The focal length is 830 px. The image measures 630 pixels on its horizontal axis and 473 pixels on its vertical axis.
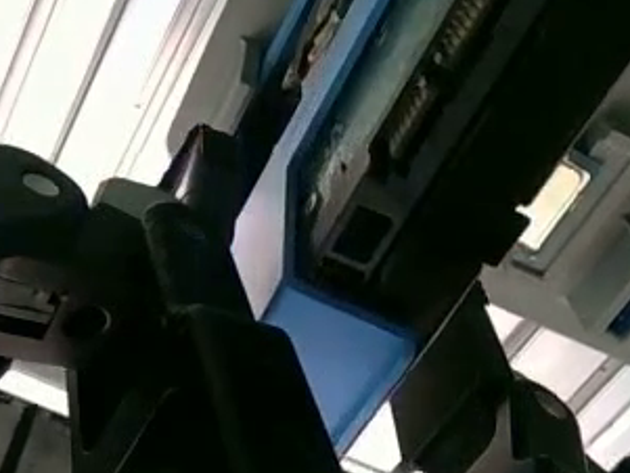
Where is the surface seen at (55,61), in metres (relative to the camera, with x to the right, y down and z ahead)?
(-0.082, -0.055, 0.261)

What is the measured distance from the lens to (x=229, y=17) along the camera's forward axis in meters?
0.249

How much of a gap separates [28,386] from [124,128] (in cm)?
11.0

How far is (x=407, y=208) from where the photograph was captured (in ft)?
0.354

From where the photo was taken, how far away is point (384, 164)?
11.0 cm

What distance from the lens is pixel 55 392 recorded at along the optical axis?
0.310 m

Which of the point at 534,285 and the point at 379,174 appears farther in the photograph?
the point at 534,285

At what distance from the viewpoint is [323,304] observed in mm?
111

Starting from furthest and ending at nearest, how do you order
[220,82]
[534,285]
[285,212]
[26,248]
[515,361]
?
[515,361]
[534,285]
[220,82]
[285,212]
[26,248]

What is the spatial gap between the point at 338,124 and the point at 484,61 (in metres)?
0.035

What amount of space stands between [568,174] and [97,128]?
0.151 meters

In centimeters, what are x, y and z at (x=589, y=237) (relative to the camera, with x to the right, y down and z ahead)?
(9.0, 0.1, 27.9)

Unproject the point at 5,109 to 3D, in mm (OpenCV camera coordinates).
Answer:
(-101, -41, 268)

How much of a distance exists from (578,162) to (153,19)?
13.8 centimetres

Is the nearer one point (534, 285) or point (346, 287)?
point (346, 287)

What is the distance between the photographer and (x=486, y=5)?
101 mm

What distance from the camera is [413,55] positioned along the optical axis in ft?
0.368

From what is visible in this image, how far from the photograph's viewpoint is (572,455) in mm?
112

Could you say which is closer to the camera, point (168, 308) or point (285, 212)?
point (168, 308)

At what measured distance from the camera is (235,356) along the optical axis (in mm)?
88

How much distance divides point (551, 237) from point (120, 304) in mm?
200

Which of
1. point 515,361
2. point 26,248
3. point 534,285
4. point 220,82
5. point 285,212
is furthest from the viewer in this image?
point 515,361

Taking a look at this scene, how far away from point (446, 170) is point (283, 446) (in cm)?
4.3
